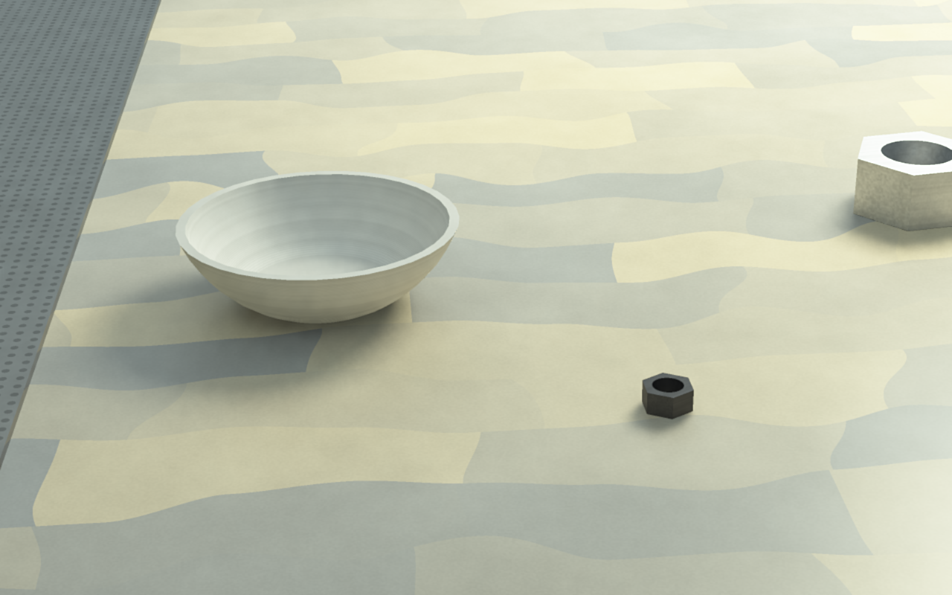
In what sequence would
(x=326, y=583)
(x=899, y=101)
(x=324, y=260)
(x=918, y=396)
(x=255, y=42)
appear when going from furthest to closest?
(x=255, y=42), (x=899, y=101), (x=324, y=260), (x=918, y=396), (x=326, y=583)

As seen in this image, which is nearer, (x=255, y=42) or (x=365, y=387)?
(x=365, y=387)

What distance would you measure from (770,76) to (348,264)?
0.260 m

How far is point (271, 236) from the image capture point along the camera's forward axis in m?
0.565

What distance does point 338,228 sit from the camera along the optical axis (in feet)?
1.869

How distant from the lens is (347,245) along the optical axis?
0.567 m

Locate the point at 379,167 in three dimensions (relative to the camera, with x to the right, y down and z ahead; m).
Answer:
(-0.036, -0.048, 0.648)

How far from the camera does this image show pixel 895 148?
0.609m

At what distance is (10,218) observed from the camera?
274.1 centimetres

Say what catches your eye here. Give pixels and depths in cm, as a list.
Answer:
- bowl (318, 242): 56.8 cm

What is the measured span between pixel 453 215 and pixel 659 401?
10.4 cm

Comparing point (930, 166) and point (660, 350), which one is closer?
point (660, 350)

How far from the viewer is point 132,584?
0.404m

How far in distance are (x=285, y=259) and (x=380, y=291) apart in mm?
63

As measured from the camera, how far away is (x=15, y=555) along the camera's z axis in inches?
16.36

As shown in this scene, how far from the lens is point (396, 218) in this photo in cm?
56.4

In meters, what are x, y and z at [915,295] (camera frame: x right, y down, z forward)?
(0.137, -0.001, 0.541)

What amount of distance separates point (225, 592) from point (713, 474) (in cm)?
12.8
